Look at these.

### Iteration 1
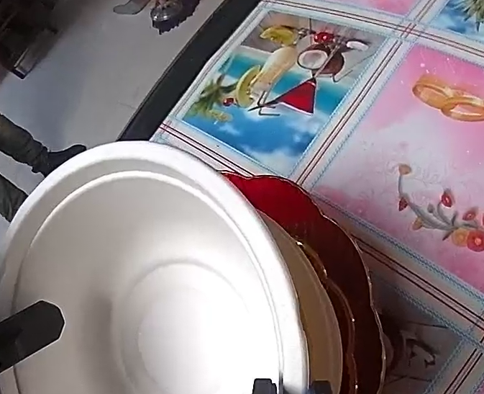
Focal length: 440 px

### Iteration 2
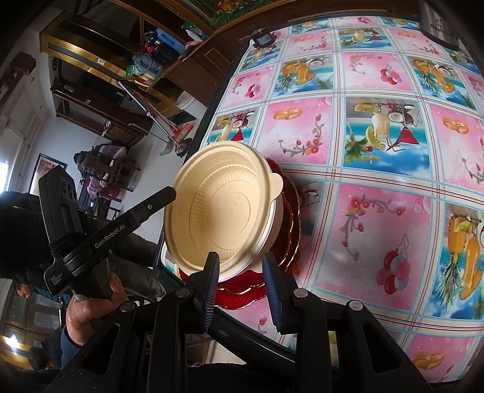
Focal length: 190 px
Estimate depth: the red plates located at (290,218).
About 18.6 centimetres.
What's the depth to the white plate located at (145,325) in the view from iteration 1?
About 18.6 centimetres.
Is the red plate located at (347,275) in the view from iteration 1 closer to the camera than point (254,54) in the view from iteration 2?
Yes.
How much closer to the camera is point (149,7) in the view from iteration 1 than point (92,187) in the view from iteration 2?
40.4 centimetres.
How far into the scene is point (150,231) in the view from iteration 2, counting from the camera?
About 202.5 centimetres.
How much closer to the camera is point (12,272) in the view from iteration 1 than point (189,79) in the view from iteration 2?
114.8 centimetres.
